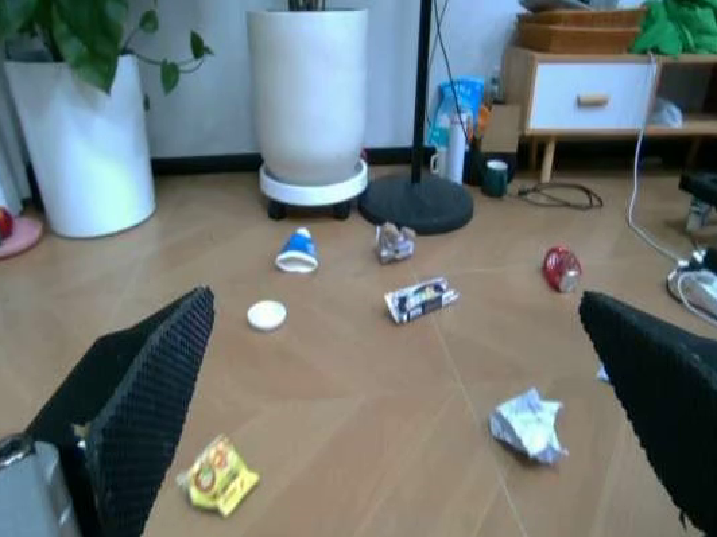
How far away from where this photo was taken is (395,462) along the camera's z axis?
2.455 ft

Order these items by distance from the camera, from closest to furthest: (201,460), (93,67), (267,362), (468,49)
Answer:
1. (201,460)
2. (267,362)
3. (93,67)
4. (468,49)

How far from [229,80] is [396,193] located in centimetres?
79.7

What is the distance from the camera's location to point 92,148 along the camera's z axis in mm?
1318

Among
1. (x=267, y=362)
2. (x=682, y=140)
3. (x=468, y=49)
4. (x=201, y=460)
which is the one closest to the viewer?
(x=201, y=460)

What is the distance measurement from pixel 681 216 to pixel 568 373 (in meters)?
0.986

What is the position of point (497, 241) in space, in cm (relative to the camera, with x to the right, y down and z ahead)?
(44.8, -6.4, 140.3)

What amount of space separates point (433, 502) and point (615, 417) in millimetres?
405

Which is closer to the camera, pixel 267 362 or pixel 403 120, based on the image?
pixel 267 362

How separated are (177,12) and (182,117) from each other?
0.300m

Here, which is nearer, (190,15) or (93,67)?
(93,67)

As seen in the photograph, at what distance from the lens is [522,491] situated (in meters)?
0.708

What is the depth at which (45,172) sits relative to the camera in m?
1.327

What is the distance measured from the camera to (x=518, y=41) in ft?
6.037

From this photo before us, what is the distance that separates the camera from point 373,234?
1432 mm

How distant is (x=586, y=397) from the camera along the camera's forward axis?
34.35 inches

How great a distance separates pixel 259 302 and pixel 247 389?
280mm

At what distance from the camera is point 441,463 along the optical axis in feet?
2.459

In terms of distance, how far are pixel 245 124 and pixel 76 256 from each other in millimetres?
797

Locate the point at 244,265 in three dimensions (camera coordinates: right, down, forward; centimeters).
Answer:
(-33.2, -0.6, 127.0)

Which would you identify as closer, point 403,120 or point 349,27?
point 349,27

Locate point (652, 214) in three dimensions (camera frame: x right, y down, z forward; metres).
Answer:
(1.057, -0.144, 1.567)

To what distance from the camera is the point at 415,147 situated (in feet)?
5.033
